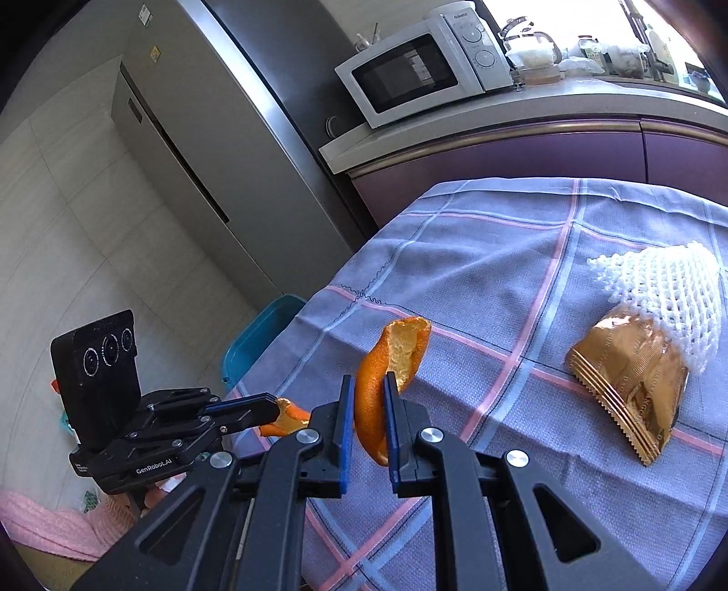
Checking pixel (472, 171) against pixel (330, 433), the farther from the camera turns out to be pixel (472, 171).
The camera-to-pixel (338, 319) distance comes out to 28 cm.
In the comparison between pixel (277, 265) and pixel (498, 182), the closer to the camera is pixel (498, 182).
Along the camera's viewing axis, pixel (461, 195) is 32 cm out.
